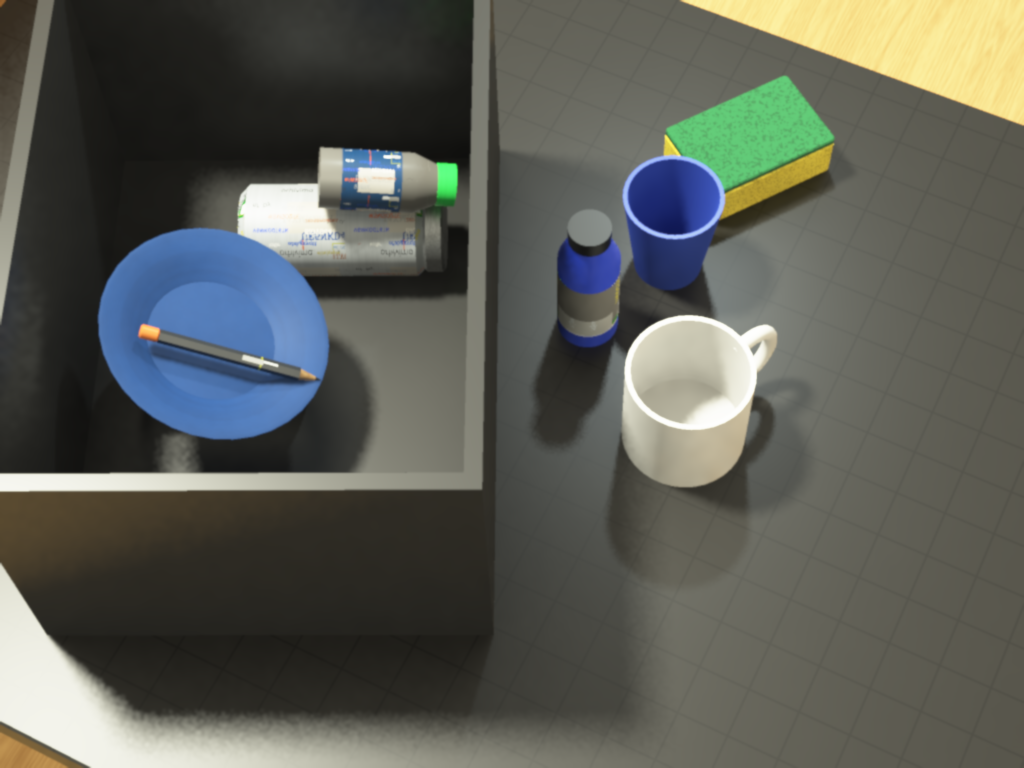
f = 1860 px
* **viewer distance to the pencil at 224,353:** 4 feet
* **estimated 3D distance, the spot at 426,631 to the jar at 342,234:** 1 foot
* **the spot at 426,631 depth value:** 4 feet
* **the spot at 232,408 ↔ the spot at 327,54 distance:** 1 foot
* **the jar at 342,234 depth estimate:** 4 feet
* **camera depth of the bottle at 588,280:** 4 feet
